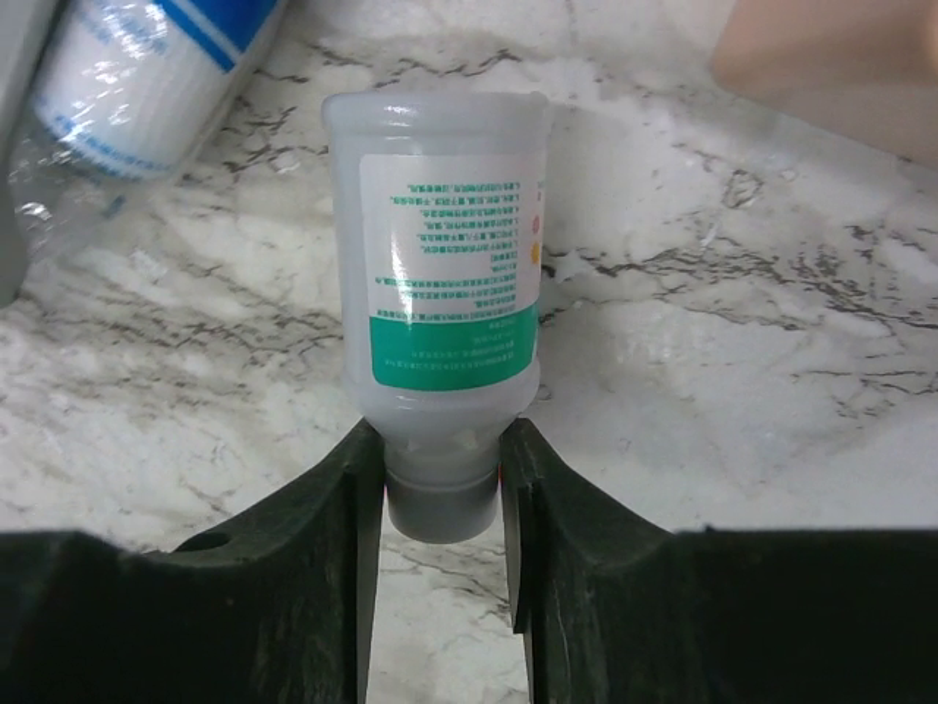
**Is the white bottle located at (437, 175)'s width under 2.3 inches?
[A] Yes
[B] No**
A

